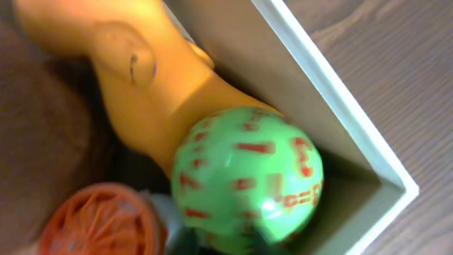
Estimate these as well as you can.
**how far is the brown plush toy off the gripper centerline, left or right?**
Looks like 7.4 cm to the left.

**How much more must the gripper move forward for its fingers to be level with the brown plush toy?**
I'd say 2.5 cm.

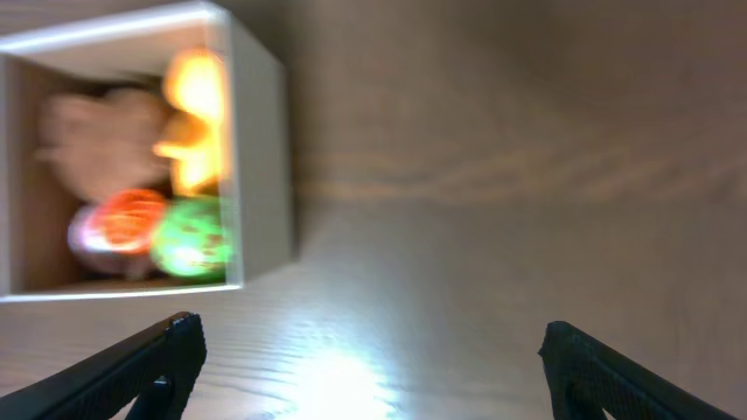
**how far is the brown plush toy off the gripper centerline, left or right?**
Looks like 20.4 cm to the left.

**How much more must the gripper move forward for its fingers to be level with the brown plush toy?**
I'd say 20.6 cm.

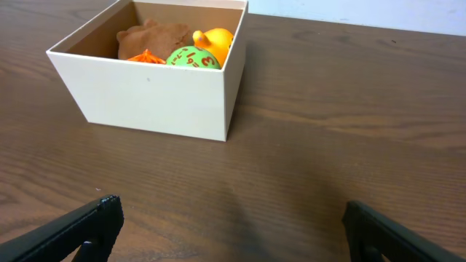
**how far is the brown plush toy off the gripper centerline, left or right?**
Looks like 9.8 cm to the left.

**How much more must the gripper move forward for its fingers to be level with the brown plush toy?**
I'd say 26.7 cm.

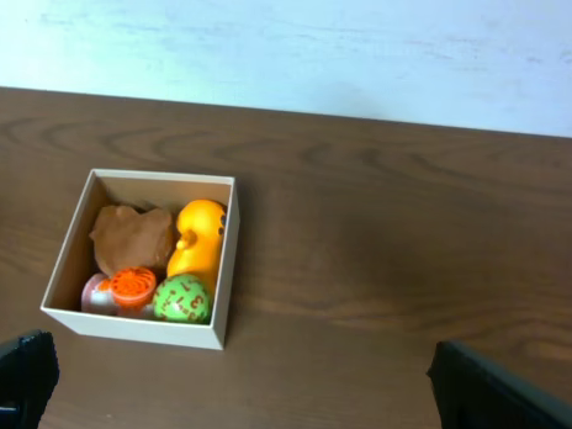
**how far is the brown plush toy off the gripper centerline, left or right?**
Looks like 13.6 cm to the left.

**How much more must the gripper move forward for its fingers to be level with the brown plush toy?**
I'd say 36.1 cm.

